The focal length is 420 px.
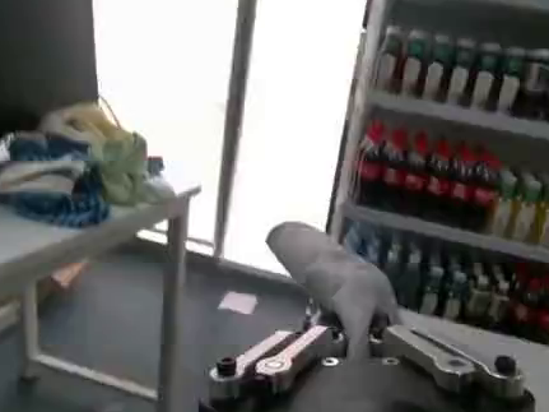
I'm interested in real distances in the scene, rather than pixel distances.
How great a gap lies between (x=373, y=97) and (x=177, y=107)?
3.880 ft

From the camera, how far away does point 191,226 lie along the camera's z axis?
2298 mm

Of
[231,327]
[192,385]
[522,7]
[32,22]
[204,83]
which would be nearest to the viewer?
[32,22]

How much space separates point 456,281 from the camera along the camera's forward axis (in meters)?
1.284

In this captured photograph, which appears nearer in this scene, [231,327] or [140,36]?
[231,327]

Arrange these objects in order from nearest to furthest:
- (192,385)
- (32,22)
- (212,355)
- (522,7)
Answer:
(32,22) < (522,7) < (192,385) < (212,355)

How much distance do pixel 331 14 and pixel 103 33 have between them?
3.704 feet

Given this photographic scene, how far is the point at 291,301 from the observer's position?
6.691ft

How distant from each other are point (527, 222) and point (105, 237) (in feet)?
3.745

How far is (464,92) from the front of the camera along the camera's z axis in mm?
1220

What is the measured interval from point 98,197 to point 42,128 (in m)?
0.239

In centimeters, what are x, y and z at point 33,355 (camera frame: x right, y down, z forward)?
(-73.5, 46.0, 137.6)

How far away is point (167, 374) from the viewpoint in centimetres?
118.5

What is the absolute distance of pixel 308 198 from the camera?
201.6cm

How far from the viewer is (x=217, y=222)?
217.5 centimetres

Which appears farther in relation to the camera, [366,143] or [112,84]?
[112,84]

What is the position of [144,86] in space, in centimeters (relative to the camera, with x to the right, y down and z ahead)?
(-63.2, -59.0, 218.5)

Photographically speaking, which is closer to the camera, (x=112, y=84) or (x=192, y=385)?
(x=192, y=385)

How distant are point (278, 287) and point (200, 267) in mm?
444

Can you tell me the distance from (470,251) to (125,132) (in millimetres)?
1187

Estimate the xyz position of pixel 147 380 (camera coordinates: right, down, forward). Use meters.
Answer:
(-0.420, 0.584, 1.447)

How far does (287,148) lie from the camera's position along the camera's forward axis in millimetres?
2004

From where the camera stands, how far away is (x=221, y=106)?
6.858 ft
